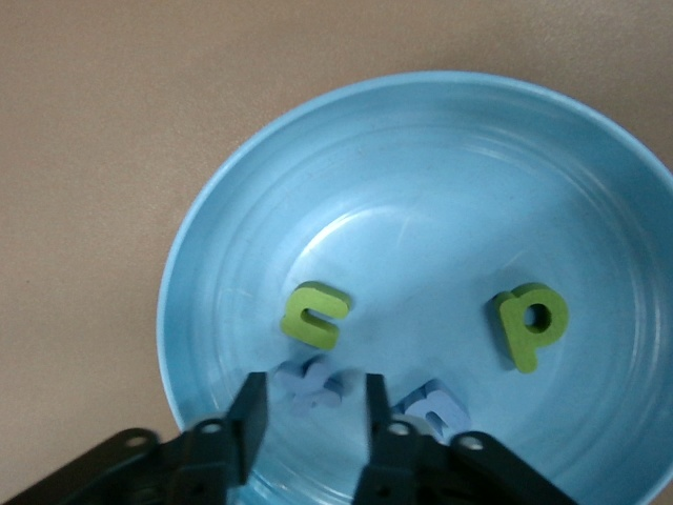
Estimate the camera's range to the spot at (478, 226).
approximately 6.1 inches
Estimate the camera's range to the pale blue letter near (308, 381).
approximately 6.7 inches
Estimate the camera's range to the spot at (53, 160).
approximately 6.7 inches
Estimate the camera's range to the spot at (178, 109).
approximately 6.3 inches
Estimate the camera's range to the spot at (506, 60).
approximately 5.7 inches
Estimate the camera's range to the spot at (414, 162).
approximately 6.0 inches
